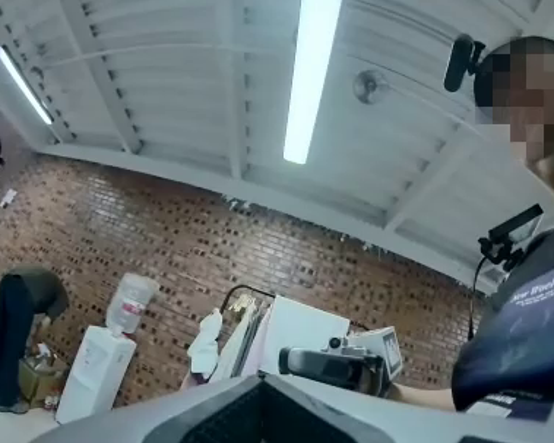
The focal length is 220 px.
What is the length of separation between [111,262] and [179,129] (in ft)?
5.081

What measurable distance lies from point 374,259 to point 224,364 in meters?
1.685

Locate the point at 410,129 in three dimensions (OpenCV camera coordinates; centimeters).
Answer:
(99.5, -71.8, 154.8)

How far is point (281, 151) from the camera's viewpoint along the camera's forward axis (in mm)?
2162

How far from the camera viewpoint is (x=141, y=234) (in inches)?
74.41

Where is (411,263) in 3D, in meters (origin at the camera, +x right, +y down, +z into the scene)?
(1.377, 0.387, 2.070)

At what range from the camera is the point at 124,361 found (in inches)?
47.31

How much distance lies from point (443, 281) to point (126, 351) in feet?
9.910

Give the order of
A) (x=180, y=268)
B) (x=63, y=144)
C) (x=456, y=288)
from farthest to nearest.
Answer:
(x=63, y=144), (x=456, y=288), (x=180, y=268)

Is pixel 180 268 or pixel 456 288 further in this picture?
pixel 456 288

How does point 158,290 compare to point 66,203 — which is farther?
point 66,203

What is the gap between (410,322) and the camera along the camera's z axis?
1748 mm

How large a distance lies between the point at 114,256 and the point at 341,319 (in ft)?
6.614

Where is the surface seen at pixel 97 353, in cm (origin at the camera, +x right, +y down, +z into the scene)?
(-122.8, 85.3, 104.7)

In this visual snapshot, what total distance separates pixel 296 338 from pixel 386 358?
1.123 m

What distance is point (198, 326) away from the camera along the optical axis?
5.019ft

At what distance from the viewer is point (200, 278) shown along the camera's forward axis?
68.45 inches

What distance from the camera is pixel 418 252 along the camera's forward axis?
215.9cm

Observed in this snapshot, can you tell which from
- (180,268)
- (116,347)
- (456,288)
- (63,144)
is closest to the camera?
(116,347)

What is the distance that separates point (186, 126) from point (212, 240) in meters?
1.270

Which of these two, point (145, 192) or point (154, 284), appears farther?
point (145, 192)

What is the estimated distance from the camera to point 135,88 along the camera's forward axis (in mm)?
1881

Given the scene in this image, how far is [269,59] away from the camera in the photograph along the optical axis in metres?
1.475
